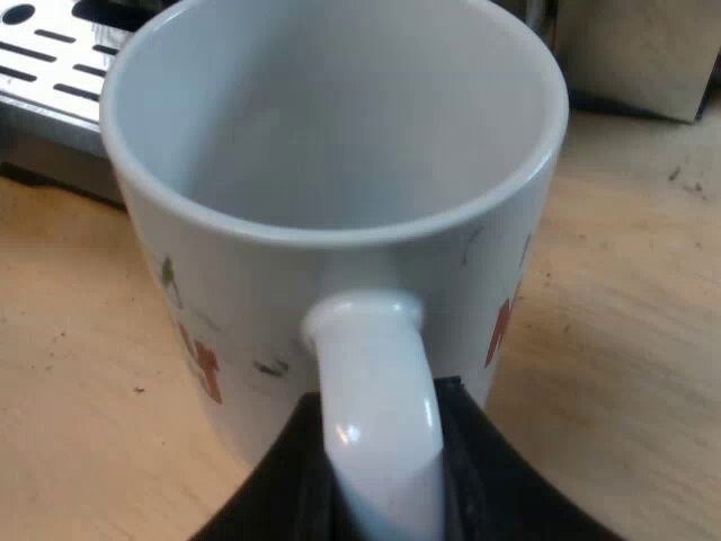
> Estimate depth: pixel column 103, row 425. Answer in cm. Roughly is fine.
30 centimetres
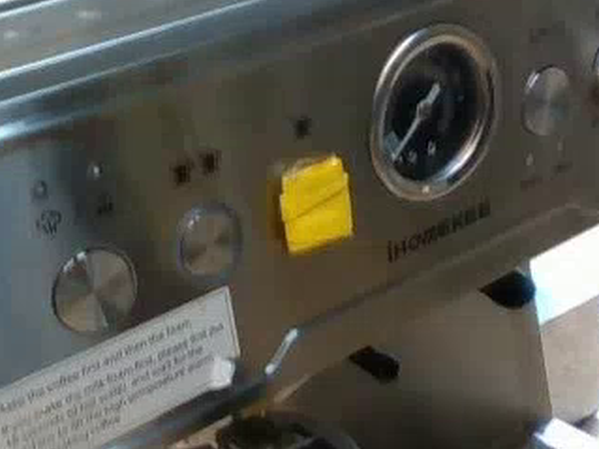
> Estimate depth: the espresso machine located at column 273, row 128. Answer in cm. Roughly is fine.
27 centimetres
